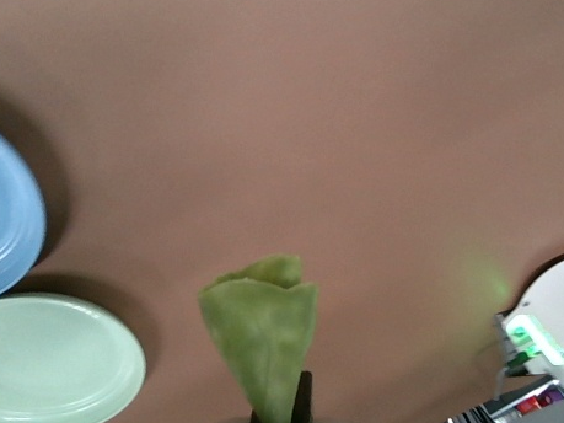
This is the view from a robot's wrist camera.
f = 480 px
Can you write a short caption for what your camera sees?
A limp green leaf-like item is held over a brown surface, with a blue plate and a pale green plate at the left.
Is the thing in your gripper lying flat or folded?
It is folded, with its sides gathered together toward the bottom.
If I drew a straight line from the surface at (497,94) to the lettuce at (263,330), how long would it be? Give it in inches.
15.6 inches
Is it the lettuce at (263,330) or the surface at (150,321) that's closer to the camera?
the lettuce at (263,330)
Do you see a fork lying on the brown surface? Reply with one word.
No
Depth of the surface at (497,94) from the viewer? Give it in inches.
17.2 inches
